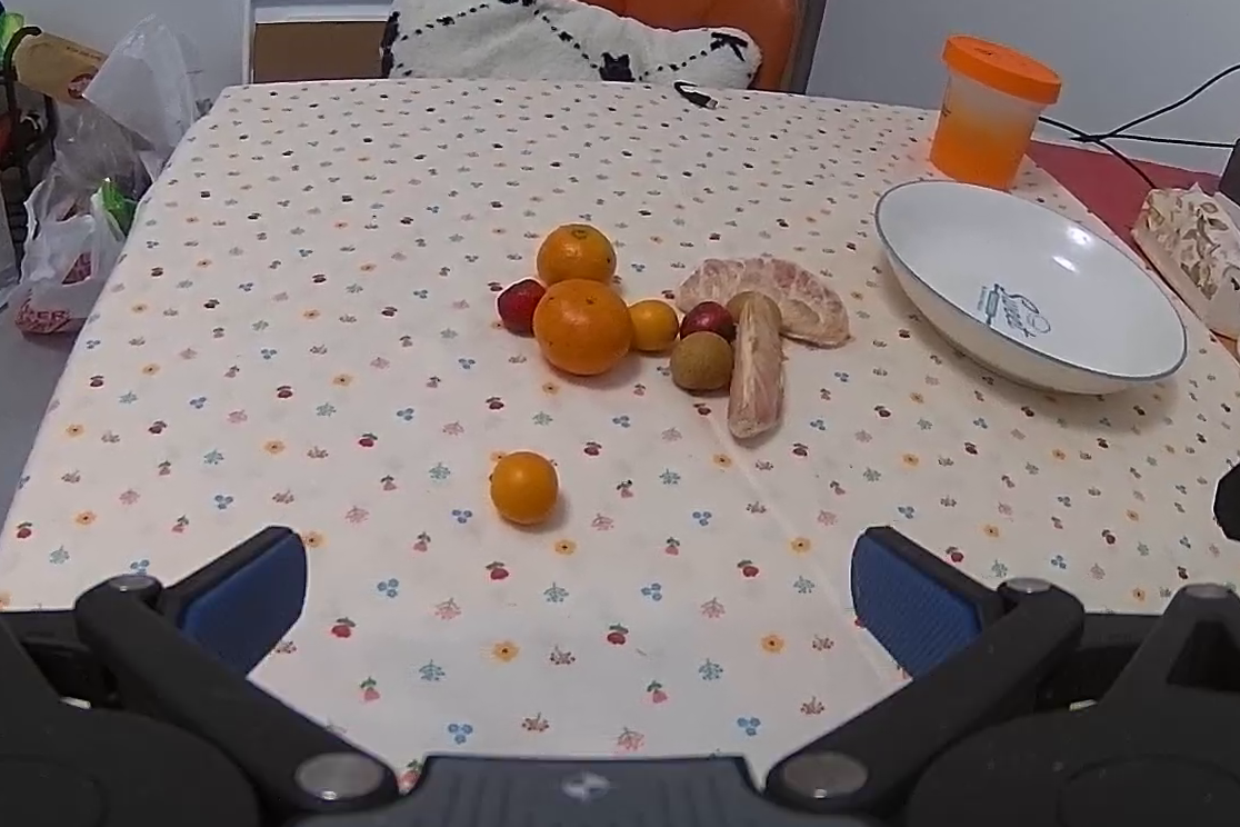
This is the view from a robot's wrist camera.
| camera-to-big orange located at column 581, row 320 distance | 13.6 inches |
| the big orange located at column 581, row 320 width (real) | 1.6 inches |
| larger camera distance the orange-lidded tub or the red fruit located at column 520, row 300 | The orange-lidded tub |
| the orange-lidded tub located at column 995, row 99–the red fruit located at column 520, row 300 distance | 17.0 inches |
